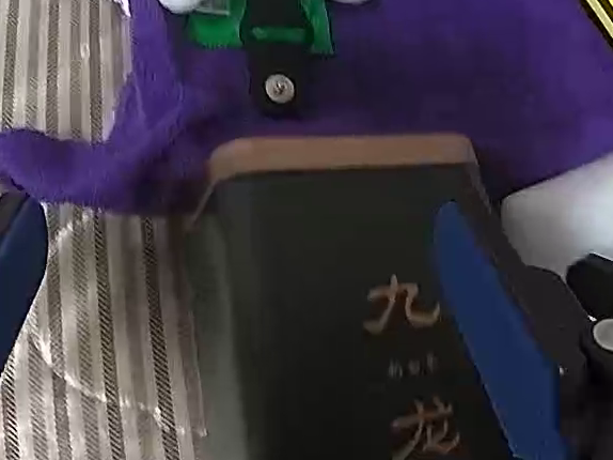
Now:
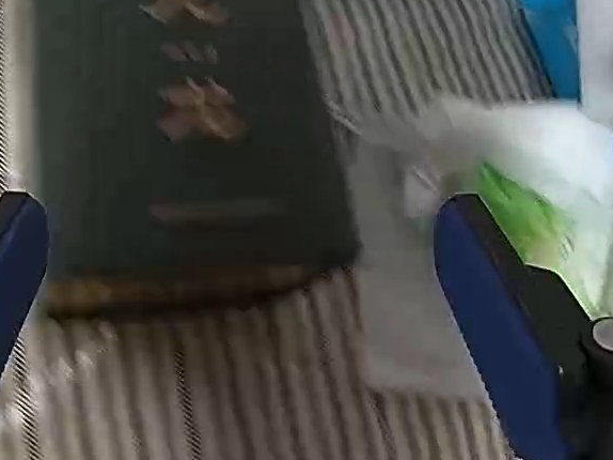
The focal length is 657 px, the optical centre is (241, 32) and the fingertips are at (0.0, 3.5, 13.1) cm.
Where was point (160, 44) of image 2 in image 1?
[385, 366]
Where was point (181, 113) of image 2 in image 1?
[409, 441]
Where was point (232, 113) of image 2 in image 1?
[448, 424]
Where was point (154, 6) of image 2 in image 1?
[375, 322]
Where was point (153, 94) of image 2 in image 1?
[385, 427]
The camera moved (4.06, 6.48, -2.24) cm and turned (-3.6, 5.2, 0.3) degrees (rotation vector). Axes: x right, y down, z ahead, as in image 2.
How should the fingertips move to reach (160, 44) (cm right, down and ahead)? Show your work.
In image 1: (385, 366)
Lens distortion: too large to triangulate
Depth by eye ≈ 16.6 cm
Right of the camera = (x − centre x) × depth ÷ focal length = (160 − 241) × 16.6 ÷ 657 = -2.0 cm
Down from the camera = (y − centre y) × depth ÷ focal length = (44 − 32) × 16.6 ÷ 657 = 0.3 cm
Offset = (right, down, depth) − fingertips = (-2.0, 0.3, 16.6) − (0.0, 3.5, 13.1) = (-2.0, -3.2, 3.5) cm
Would the fingertips close on that exact spot? no
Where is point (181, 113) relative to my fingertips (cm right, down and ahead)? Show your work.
In image 1: (409, 441)
Lens distortion: too large to triangulate
Depth by eye ≈ 15.7 cm
Right of the camera = (x − centre x) × depth ÷ focal length = (181 − 241) × 15.7 ÷ 657 = -1.4 cm
Down from the camera = (y − centre y) × depth ÷ focal length = (113 − 32) × 15.7 ÷ 657 = 1.9 cm
Offset = (right, down, depth) − fingertips = (-1.4, 1.9, 15.7) − (0.0, 3.5, 13.1) = (-1.4, -1.6, 2.6) cm
Would the fingertips close on that exact spot? no
